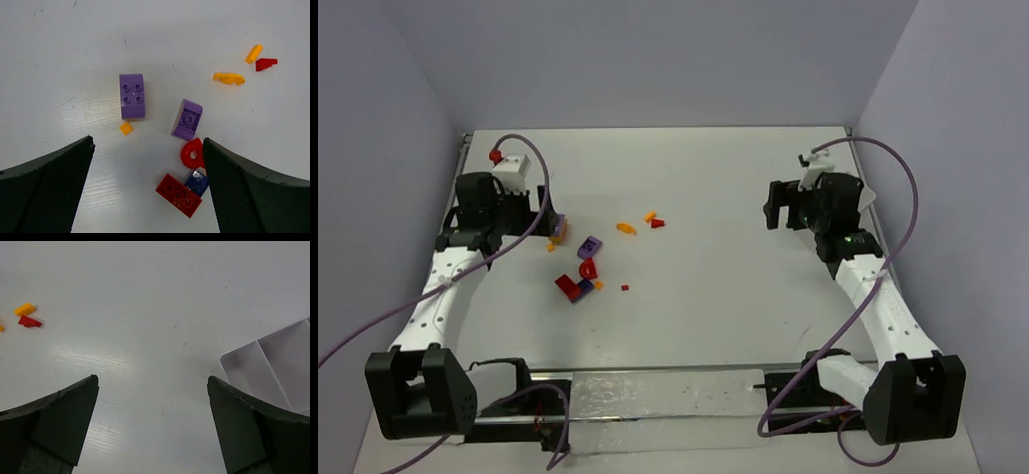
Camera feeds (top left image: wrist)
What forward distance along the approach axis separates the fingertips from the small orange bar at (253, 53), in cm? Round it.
21 cm

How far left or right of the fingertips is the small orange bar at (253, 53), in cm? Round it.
Right: 18 cm

